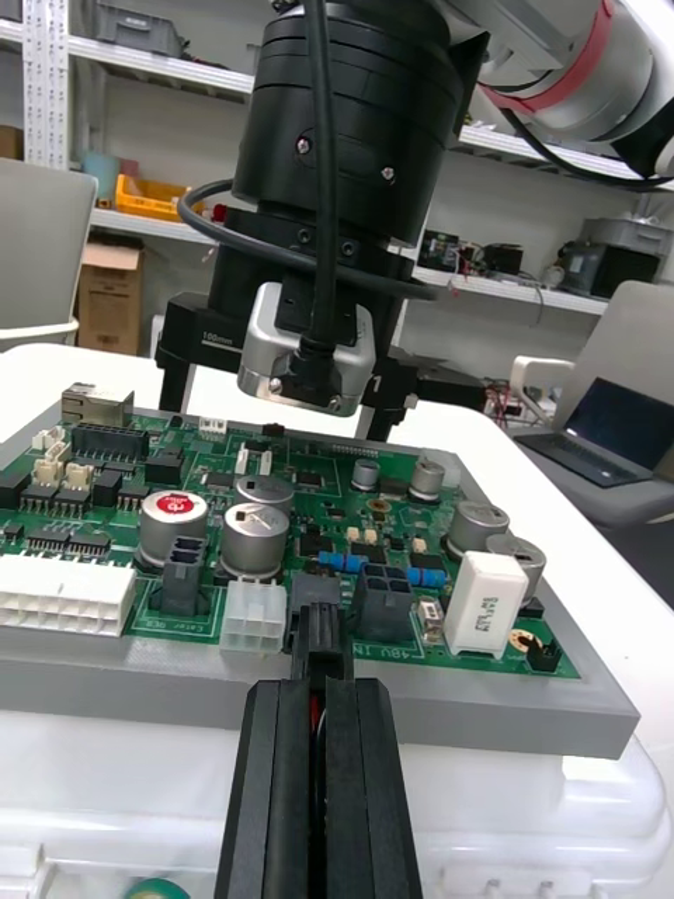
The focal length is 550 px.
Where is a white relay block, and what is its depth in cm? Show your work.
Location: (480, 601)
Opposite edges: (471, 653), (500, 555)
Span in the image = sqrt((500 - 471)**2 + (653 - 555)**2) = 102 px
Physical span ~ 2.5 cm
Depth = focal length * physical span / span in the image = 550 * 2.5 / 102 = 13.5 cm
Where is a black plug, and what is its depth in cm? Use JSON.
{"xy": [312, 627], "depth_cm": 12.1}
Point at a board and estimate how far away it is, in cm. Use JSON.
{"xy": [128, 555], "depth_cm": 15.7}
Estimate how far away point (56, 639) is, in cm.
11.9
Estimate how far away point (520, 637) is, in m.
0.142
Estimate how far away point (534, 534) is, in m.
0.541
